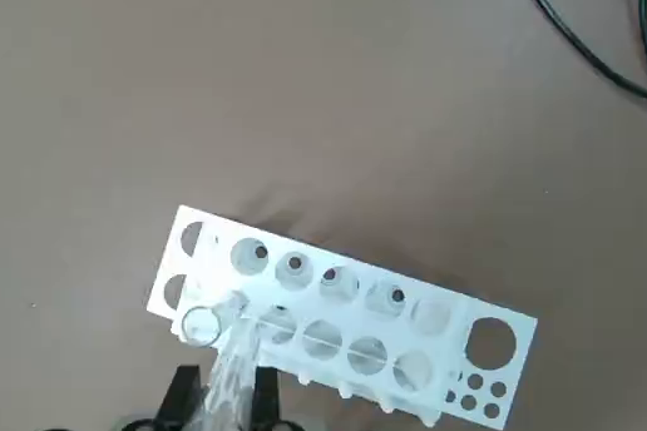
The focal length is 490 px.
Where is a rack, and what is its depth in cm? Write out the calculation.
Position in the image: (341, 322)
Edge pixels: (158, 268), (519, 383)
Apparent size = sqrt((519 - 158)**2 + (383 - 268)**2) = 379 px
Real size ~ 22.3 cm
Depth = focal length * real size / apparent size = 490 * 22.3 / 379 = 28.8 cm
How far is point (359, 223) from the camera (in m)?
0.383
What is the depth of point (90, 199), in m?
0.401
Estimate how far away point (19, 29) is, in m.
0.409
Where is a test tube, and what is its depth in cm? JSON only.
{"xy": [217, 399], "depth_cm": 13.3}
